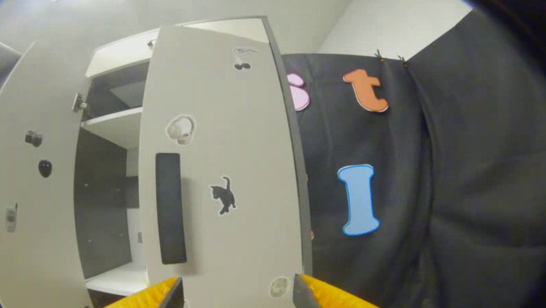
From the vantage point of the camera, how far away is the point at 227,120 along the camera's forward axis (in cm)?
34.6

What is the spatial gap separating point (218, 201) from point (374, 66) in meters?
1.178

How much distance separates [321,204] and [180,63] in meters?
0.755

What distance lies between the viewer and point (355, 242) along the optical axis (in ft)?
2.675

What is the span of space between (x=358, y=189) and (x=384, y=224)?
0.717 ft

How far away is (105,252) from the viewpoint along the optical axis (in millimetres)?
410

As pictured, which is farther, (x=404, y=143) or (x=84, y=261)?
(x=404, y=143)

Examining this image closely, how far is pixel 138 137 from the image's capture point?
57.5 cm

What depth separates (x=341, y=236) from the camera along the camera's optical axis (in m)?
0.821

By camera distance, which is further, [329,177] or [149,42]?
[329,177]

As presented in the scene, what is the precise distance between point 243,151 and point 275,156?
6.1 centimetres

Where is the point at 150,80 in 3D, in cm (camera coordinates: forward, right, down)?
(29.0, -18.3, -14.1)

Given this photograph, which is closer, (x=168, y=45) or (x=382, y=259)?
(x=168, y=45)

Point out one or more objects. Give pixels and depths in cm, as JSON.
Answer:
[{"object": "shoe cabinet", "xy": [110, 136], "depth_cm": 51.6}]

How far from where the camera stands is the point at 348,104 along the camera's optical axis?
0.966 meters

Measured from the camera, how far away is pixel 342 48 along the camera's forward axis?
1815 mm

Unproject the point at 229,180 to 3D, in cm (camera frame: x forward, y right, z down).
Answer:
(31.6, -6.5, 4.4)

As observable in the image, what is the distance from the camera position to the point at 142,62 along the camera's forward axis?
0.470 m
